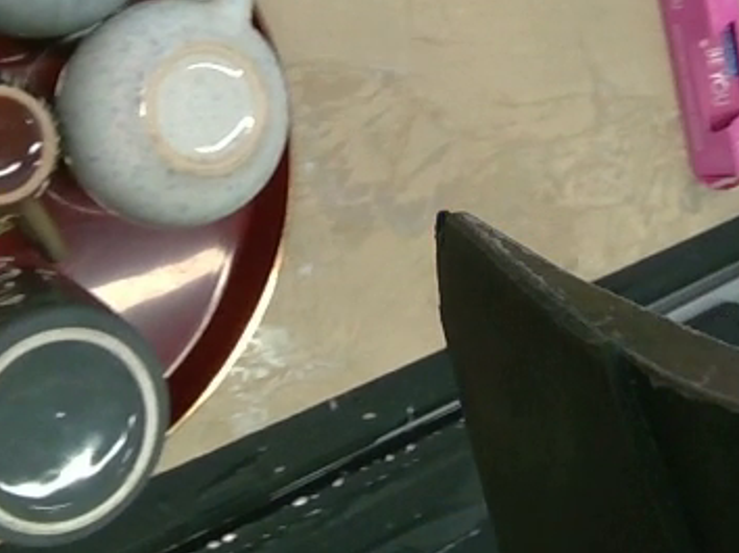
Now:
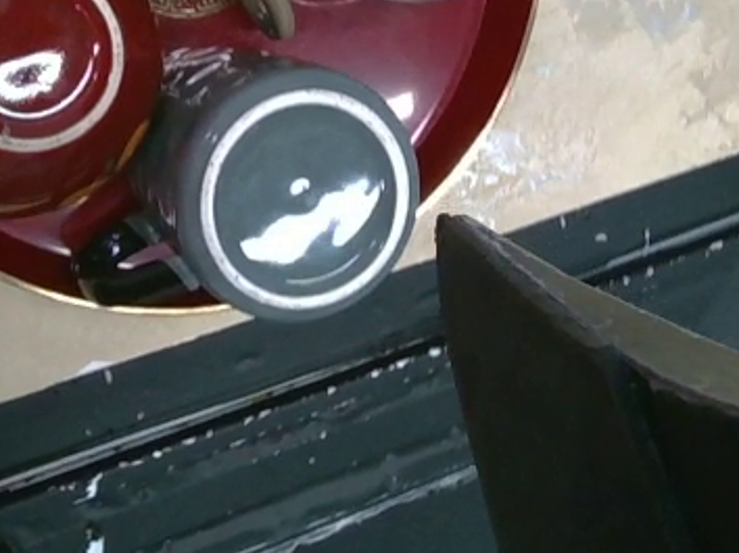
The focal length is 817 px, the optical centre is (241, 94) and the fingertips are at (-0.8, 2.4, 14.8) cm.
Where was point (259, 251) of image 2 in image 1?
[16, 483]
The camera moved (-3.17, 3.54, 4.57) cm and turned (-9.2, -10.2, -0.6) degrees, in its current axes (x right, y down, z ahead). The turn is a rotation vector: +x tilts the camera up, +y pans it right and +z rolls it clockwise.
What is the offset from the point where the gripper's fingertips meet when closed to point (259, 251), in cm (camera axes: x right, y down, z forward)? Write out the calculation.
Match in image 1: (16, 483)
Lens distortion: small
With the camera's turn undone = (16, 483) rotated by (9.2, 10.2, 0.6) degrees = (172, 321)
Parallax in x = 172 - 259 = -87 px
Pixels from centre = 172 - 241 = -69 px
Depth = (focal length * move right - pixels from centre * move ahead) / parallax = (817 * (-3.17) - (-69) * 4.57) / (-87) = (-2589.89 - (-315.33)) / (-87) = -2274.56 / (-87) = 26.1 cm
Right of the camera = (x - centre x) * depth / focal length = (259 - 241) * 26.1 / 817 = 0.6 cm
Down from the camera = (y - centre y) * depth / focal length = (251 - 94) * 26.1 / 817 = 5.0 cm
From the fingertips = (right, down, depth) - fingertips = (0.6, 5.0, 26.1) - (-0.8, 2.4, 14.8) = (1.4, 2.6, 11.3) cm
Is that point where the fingertips would close? no
